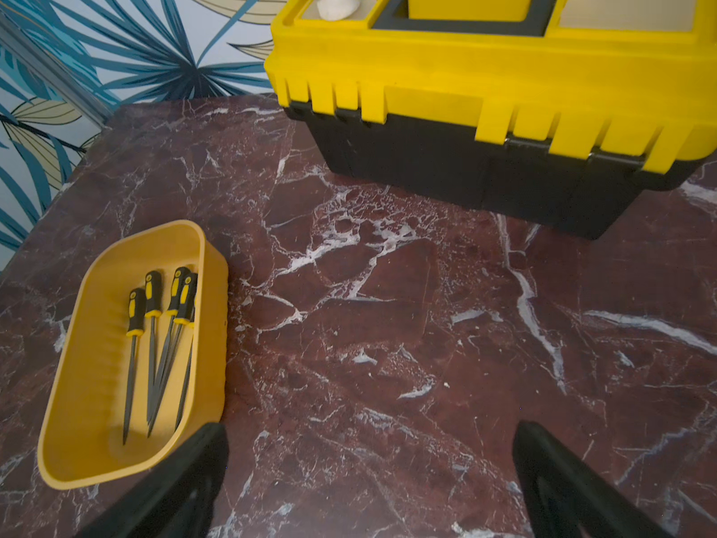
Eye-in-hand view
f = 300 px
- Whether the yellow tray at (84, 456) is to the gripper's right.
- No
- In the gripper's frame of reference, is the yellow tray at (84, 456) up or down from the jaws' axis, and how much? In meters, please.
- You'd move 0.201 metres down.
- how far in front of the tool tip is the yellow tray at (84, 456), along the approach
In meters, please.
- About 0.122 metres along the axis.
